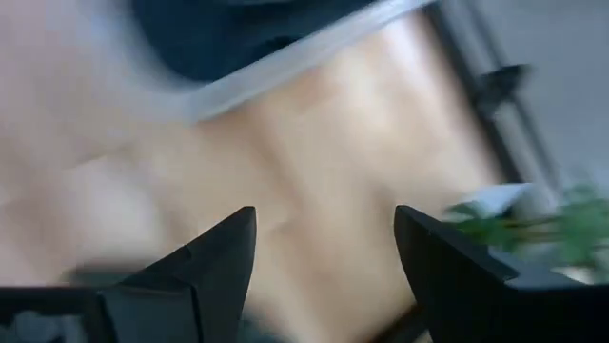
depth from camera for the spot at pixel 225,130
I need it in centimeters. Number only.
27.2

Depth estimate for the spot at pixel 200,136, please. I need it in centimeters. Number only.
26.4

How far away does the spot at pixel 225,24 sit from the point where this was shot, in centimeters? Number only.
27.2

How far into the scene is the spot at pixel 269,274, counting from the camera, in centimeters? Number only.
28.2

